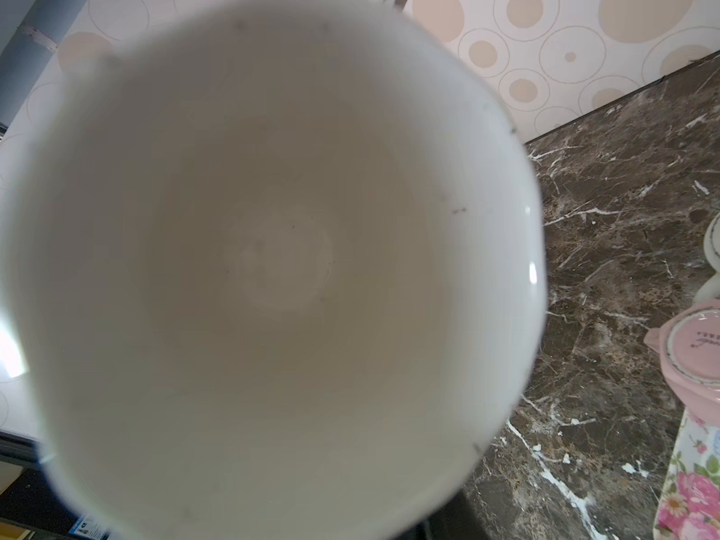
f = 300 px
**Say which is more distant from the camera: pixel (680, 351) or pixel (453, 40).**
pixel (453, 40)

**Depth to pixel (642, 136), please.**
approximately 40.6 cm

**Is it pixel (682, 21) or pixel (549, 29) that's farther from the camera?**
pixel (549, 29)

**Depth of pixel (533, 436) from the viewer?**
approximately 37.3 cm

